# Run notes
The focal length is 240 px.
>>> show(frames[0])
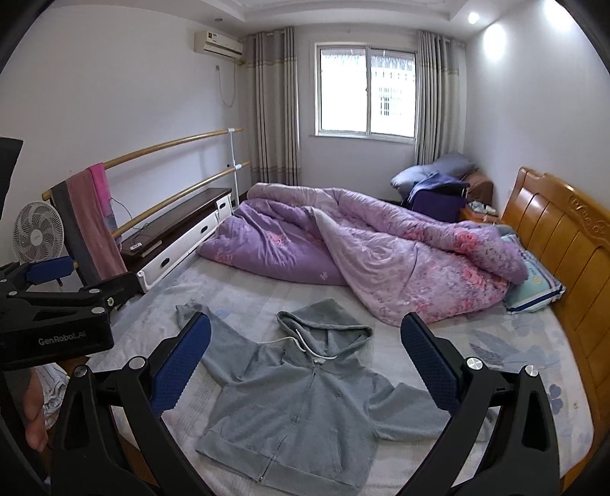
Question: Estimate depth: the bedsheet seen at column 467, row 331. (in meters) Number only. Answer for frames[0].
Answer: 0.73

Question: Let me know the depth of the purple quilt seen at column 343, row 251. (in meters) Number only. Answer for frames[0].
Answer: 1.00

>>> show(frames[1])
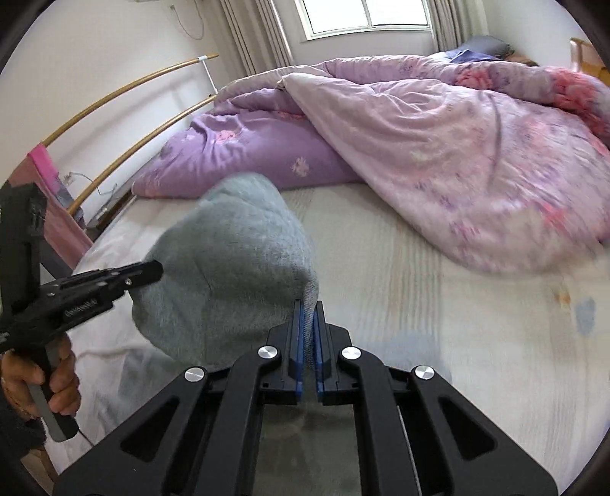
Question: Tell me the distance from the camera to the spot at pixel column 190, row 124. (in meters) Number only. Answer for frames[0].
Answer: 2.11

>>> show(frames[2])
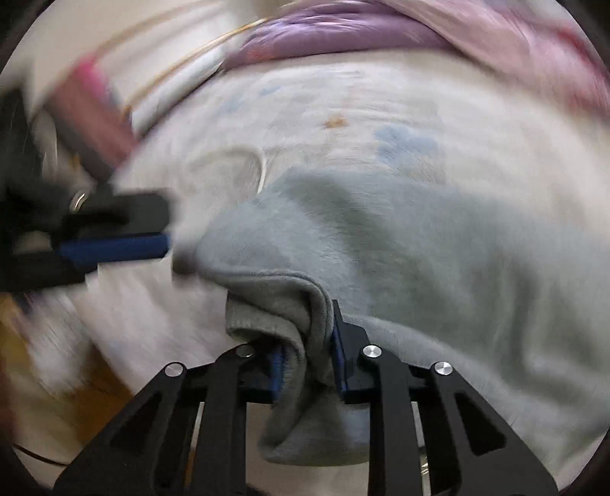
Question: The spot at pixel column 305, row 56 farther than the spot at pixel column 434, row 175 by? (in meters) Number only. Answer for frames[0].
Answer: 0.37

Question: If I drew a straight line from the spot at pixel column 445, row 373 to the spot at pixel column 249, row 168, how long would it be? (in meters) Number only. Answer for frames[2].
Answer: 0.35

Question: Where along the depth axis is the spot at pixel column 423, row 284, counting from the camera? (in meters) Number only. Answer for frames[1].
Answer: 0.29

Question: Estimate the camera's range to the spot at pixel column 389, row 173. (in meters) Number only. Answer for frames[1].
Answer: 0.37

